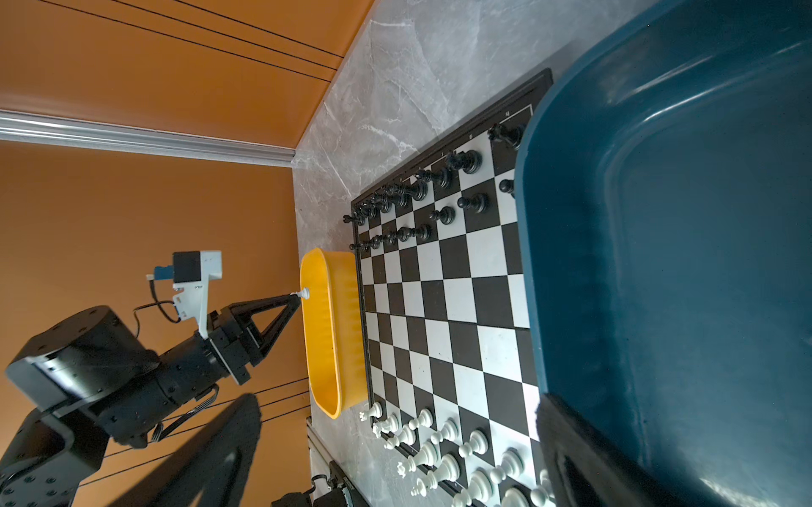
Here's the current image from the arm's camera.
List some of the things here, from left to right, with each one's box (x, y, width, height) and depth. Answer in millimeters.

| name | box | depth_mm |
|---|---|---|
| yellow plastic bin | [300, 248, 68, 171] | 423 |
| chessboard | [345, 69, 207, 437] | 270 |
| black chess piece | [387, 180, 41, 21] | 286 |
| black chess piece | [397, 224, 35, 17] | 286 |
| black chess piece | [415, 166, 38, 23] | 257 |
| black chess piece | [429, 206, 26, 19] | 257 |
| black chess piece | [446, 150, 36, 24] | 226 |
| black chess piece | [457, 194, 32, 19] | 227 |
| black chess piece | [488, 123, 36, 27] | 185 |

